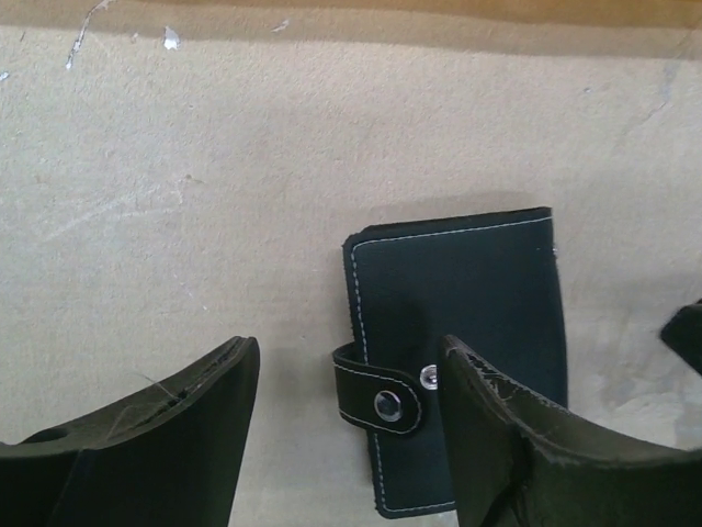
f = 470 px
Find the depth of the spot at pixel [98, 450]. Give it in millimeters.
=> I'd say 61 millimeters.
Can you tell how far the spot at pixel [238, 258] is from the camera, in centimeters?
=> About 16.9 centimeters.
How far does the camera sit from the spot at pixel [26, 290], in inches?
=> Approximately 6.4 inches.
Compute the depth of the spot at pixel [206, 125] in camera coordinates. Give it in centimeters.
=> I'd say 16.3 centimeters.
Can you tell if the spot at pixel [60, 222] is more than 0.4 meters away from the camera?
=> nope
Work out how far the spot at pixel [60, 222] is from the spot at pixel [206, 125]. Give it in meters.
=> Just about 0.058 meters.
